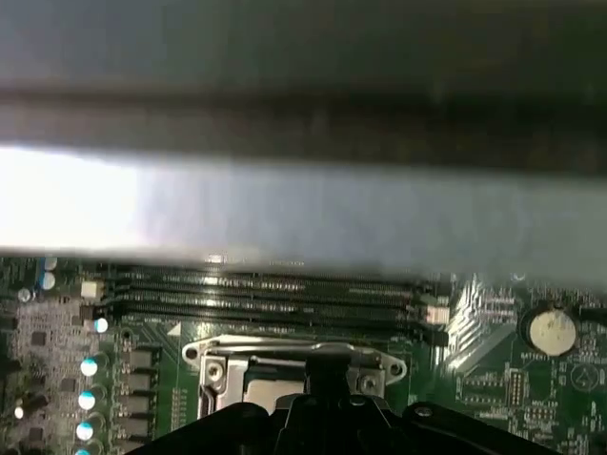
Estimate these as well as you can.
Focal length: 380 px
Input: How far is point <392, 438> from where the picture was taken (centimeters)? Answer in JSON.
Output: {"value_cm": 9}
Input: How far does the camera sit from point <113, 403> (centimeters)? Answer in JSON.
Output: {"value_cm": 17}
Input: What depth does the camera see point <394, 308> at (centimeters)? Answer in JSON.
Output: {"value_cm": 17}
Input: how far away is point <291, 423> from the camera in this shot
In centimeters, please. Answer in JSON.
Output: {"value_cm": 10}
